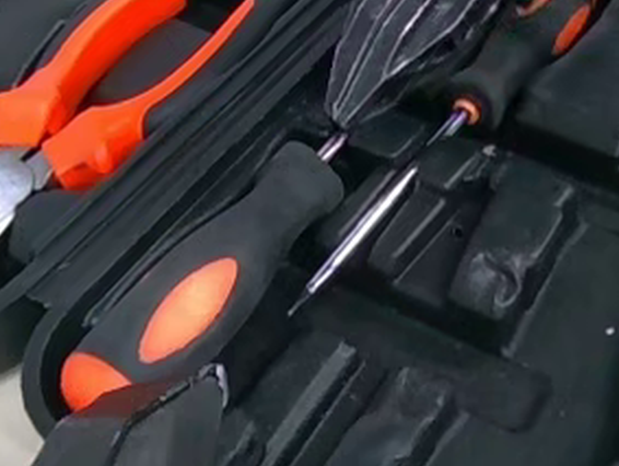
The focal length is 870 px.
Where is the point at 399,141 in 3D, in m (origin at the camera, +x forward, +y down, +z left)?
(0.244, -0.025, -0.025)

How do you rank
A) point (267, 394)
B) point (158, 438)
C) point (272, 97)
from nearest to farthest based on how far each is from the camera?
point (158, 438), point (267, 394), point (272, 97)

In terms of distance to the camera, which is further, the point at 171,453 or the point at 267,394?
the point at 267,394

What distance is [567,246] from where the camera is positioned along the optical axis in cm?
23.5

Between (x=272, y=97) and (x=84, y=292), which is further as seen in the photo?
(x=272, y=97)

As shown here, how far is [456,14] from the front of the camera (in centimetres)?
24.2

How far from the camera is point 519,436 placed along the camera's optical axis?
0.197 m

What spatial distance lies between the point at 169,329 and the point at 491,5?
0.136 metres

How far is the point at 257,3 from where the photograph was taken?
0.279m

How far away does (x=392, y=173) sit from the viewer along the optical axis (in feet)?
0.785

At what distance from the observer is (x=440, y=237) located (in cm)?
22.7

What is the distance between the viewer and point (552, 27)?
0.275 meters

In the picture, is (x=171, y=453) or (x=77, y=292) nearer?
(x=171, y=453)

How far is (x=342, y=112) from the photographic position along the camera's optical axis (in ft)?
0.791

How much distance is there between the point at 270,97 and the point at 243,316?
0.077 meters

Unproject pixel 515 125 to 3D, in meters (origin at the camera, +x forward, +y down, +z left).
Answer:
(0.257, -0.032, -0.061)

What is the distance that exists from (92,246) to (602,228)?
0.137 m

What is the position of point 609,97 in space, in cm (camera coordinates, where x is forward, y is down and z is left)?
(25.4, -4.1, -8.9)

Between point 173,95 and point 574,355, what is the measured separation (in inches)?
5.13

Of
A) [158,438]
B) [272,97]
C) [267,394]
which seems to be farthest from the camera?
[272,97]

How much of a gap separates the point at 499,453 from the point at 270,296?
66 mm

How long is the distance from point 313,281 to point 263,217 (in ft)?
0.064

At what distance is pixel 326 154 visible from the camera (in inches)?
9.45
